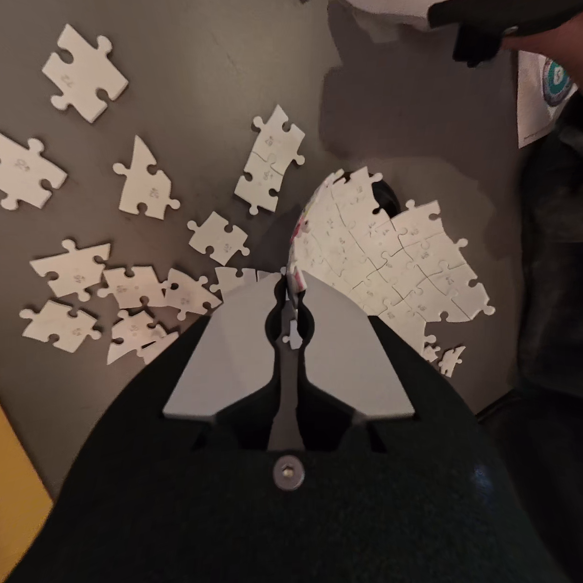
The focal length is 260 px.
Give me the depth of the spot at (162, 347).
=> 18.0 centimeters
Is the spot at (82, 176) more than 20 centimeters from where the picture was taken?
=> No
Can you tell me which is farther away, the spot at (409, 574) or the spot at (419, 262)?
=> The spot at (419, 262)
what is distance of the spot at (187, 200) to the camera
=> 16.0 centimeters
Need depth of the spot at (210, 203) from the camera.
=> 16.4 centimeters
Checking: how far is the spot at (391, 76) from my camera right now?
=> 17.5 centimeters
